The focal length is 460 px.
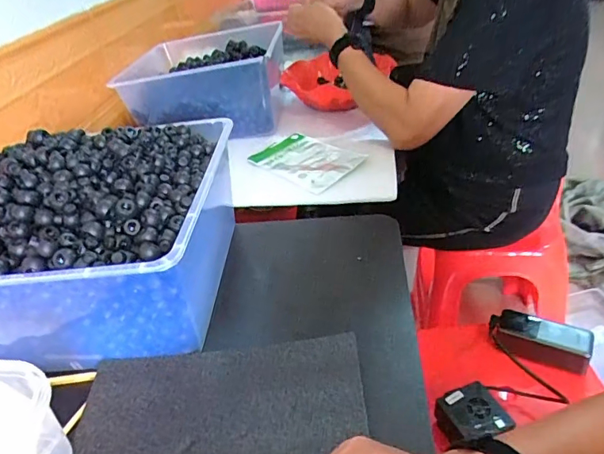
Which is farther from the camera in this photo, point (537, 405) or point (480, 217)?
point (480, 217)

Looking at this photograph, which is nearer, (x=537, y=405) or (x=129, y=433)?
(x=129, y=433)

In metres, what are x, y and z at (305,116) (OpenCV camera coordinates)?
(0.007, -0.222, 0.917)

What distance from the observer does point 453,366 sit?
0.740 metres

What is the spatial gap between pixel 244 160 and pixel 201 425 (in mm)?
463

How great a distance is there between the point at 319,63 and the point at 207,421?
733 millimetres

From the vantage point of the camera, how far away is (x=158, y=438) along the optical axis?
38.1 cm

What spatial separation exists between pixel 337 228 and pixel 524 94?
420 mm

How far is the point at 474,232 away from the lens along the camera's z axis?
2.980 ft

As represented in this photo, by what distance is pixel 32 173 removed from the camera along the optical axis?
421 mm

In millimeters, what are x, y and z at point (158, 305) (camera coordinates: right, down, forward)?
(-124, 67, 394)

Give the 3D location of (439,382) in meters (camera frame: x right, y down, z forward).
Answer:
(0.221, 0.250, 0.733)

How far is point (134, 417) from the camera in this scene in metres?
0.400

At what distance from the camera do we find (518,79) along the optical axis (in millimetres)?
733

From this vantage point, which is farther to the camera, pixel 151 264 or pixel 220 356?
pixel 220 356

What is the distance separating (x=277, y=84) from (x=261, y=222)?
0.413 meters

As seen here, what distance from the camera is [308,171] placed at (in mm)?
701

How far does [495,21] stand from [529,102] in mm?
174

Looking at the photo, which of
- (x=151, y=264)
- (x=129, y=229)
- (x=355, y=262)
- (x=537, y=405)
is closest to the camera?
(x=151, y=264)

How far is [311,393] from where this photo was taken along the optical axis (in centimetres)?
39.1

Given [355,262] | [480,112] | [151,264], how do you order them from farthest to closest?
[480,112], [355,262], [151,264]

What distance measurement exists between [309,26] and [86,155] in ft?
1.594

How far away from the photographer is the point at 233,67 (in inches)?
29.58
